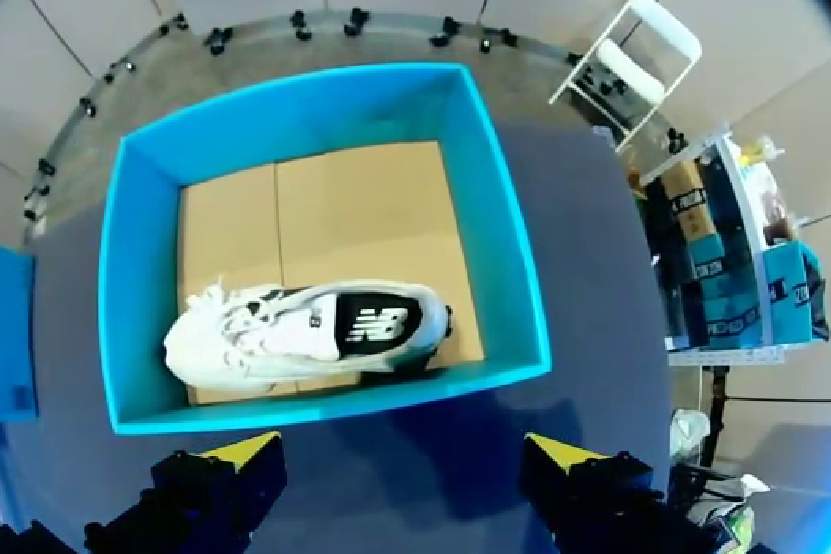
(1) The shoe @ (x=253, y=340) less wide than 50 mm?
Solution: no
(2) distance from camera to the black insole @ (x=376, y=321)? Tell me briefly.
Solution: I'd say 316 mm.
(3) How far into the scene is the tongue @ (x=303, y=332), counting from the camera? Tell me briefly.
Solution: Close to 251 mm.
